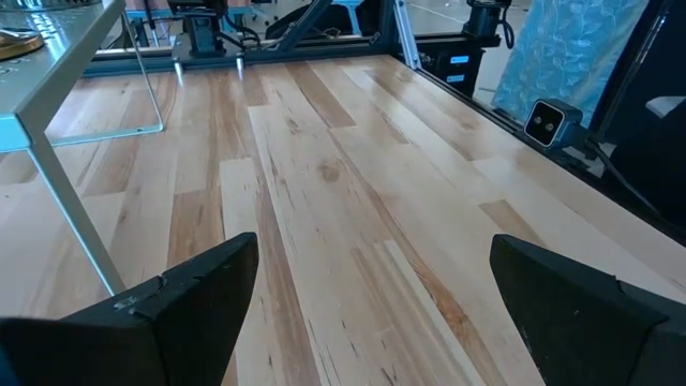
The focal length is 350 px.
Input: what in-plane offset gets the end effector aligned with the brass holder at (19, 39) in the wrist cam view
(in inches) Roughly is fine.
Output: 7 left and 3 up
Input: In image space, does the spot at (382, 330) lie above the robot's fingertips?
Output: no
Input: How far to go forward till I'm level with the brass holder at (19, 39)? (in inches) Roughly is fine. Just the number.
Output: 4
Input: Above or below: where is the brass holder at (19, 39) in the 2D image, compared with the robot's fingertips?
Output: above
